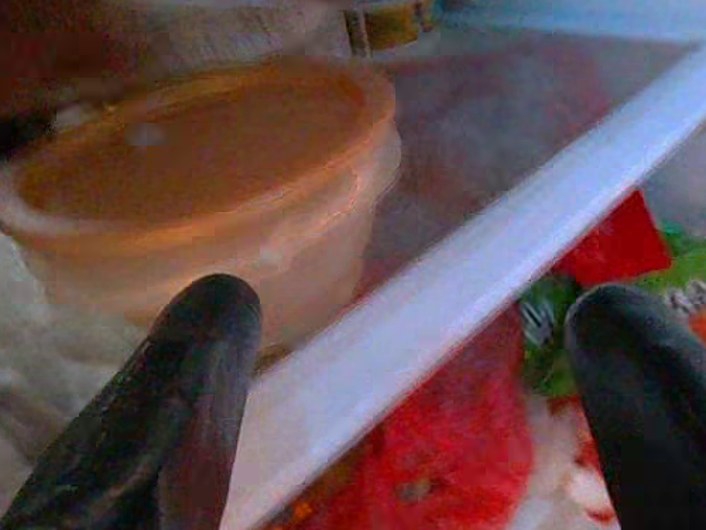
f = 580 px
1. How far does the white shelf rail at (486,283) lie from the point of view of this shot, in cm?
Estimated at 19.6 cm.
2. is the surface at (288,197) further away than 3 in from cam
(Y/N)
Y
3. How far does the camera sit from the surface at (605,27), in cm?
Depth: 39.2 cm.
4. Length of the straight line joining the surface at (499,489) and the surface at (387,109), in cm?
About 21.8 cm, straight-line.
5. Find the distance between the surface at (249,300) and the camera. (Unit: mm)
99 mm from the camera.
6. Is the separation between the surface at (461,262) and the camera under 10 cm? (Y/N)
N
